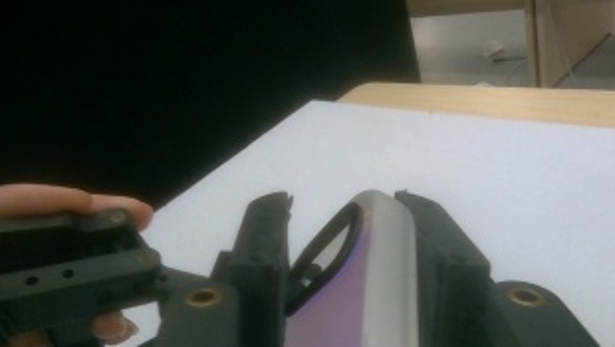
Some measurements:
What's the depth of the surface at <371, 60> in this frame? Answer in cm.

150 cm

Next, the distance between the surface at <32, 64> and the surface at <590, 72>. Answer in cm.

185 cm

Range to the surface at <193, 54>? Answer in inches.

49 in

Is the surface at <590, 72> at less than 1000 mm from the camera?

no

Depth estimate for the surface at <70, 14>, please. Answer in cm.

104 cm

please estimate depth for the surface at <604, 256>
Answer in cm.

24 cm

